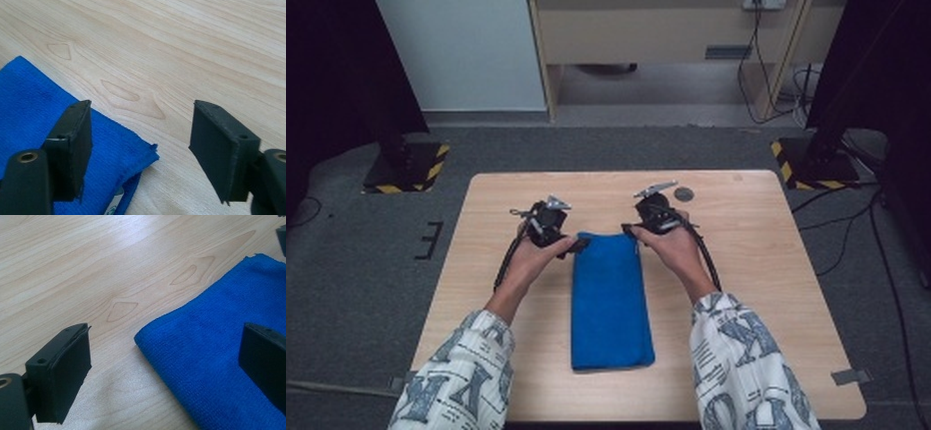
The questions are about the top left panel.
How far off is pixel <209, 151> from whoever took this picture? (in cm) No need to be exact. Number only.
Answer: 9
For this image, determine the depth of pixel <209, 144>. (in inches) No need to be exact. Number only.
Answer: 4
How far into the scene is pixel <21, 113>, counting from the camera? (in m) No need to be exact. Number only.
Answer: 0.16
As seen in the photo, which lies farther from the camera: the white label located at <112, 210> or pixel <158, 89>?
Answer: pixel <158, 89>
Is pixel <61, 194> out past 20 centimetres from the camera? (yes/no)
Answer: No.
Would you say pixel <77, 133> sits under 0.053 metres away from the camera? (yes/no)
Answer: No.
